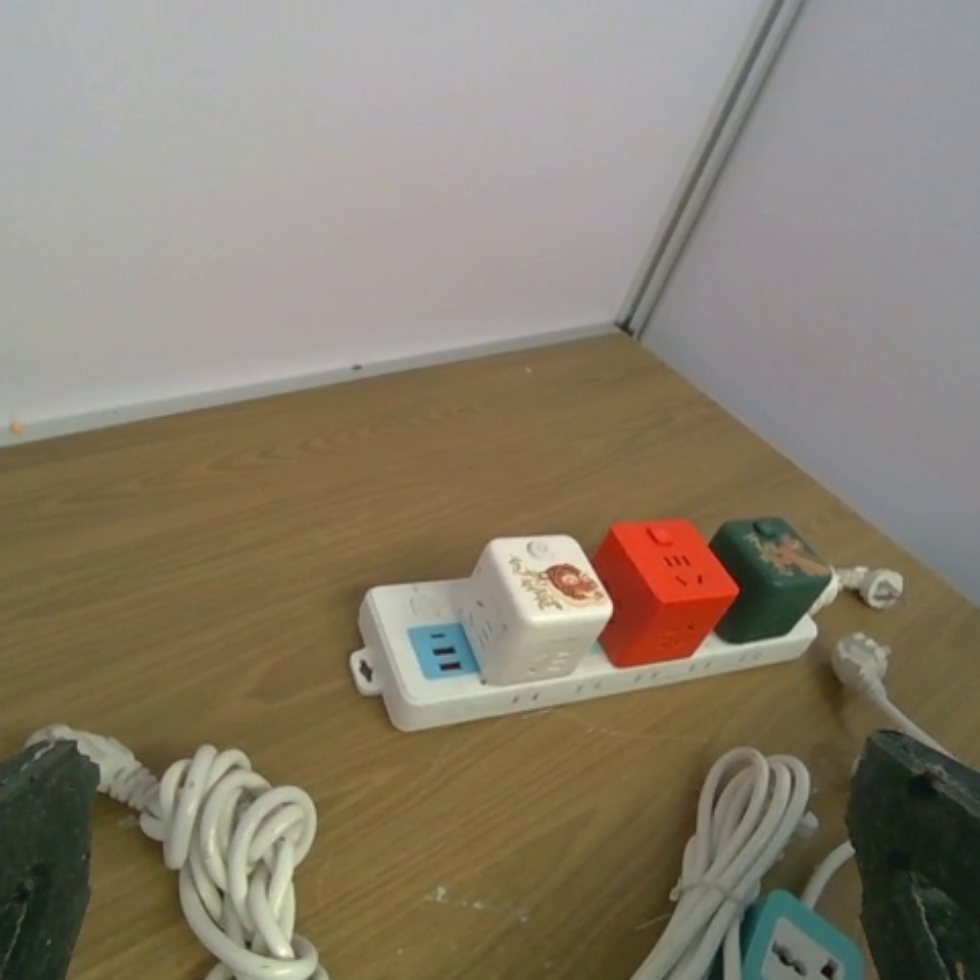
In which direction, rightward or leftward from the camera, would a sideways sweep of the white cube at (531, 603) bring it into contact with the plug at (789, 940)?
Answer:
Rightward.
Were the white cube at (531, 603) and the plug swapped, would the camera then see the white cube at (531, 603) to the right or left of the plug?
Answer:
Right.
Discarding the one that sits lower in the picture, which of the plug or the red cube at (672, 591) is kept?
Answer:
The red cube.
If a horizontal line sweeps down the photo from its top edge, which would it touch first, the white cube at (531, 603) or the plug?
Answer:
The white cube.
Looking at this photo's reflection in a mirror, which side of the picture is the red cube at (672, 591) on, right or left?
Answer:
Left.
